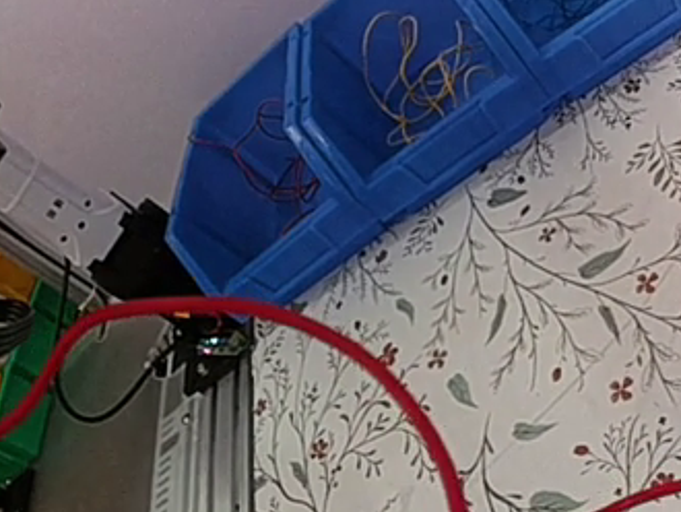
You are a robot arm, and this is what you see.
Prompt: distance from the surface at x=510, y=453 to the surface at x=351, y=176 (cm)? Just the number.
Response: 23.4

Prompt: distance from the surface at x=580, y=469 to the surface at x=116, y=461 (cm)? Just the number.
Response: 50.3

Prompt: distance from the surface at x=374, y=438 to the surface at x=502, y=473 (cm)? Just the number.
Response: 10.4

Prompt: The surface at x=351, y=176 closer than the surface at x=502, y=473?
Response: No.

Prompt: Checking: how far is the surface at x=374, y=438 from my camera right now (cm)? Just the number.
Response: 42.8

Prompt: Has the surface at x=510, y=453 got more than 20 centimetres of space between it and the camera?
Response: Yes.

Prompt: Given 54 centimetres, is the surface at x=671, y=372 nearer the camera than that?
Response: Yes.

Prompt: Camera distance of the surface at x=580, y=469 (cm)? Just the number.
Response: 31.4

